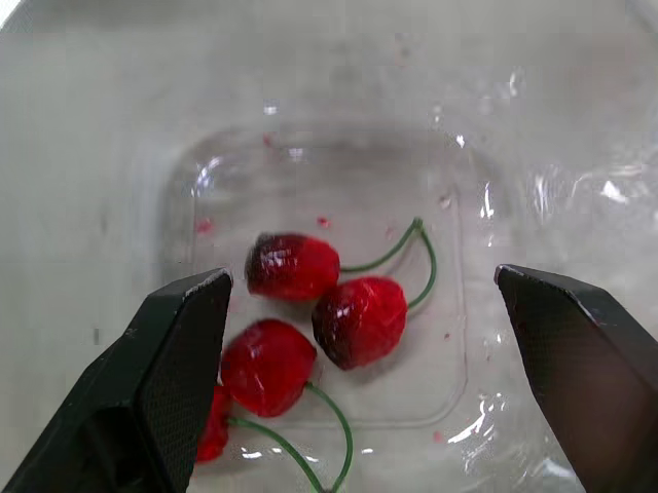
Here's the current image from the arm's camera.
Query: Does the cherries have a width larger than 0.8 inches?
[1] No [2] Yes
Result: 2
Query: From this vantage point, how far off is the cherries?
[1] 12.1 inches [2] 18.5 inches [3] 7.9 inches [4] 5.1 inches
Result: 4
